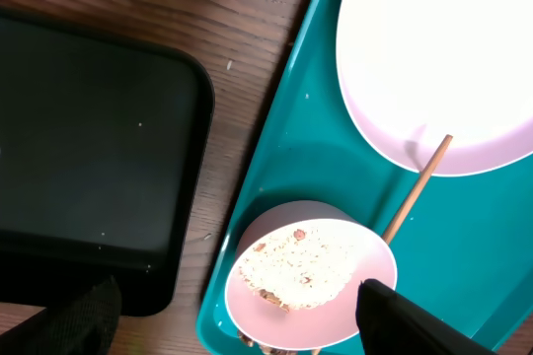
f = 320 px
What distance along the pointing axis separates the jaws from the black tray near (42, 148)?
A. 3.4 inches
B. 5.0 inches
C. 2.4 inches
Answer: B.
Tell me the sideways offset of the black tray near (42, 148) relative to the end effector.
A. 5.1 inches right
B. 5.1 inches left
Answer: B.
